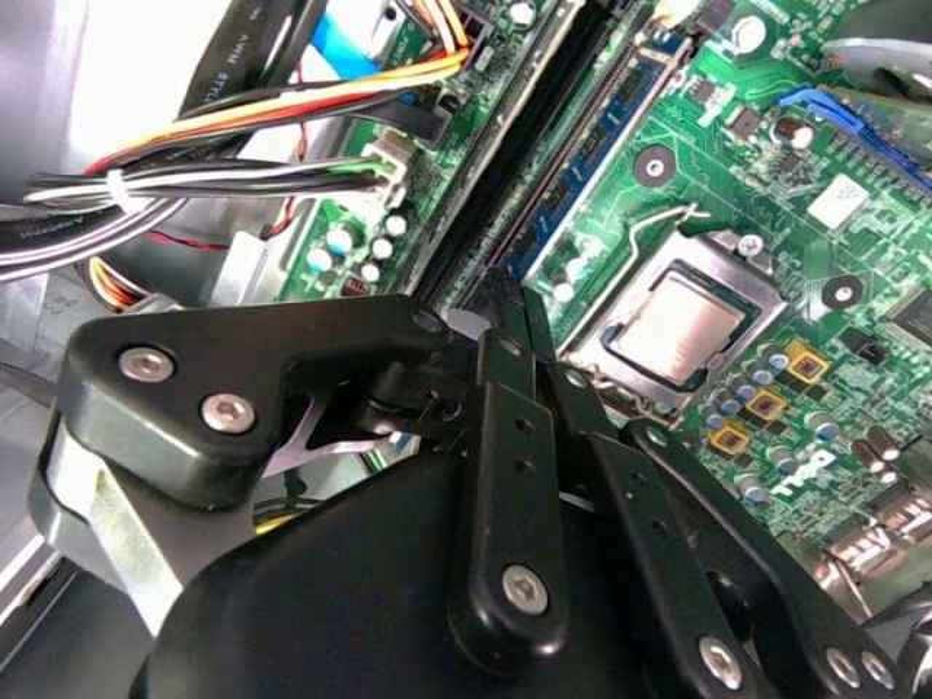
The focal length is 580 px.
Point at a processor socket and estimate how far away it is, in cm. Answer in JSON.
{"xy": [696, 305], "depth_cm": 18.1}
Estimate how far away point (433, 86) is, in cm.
15.2
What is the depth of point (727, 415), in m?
0.20
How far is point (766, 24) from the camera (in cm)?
14.6
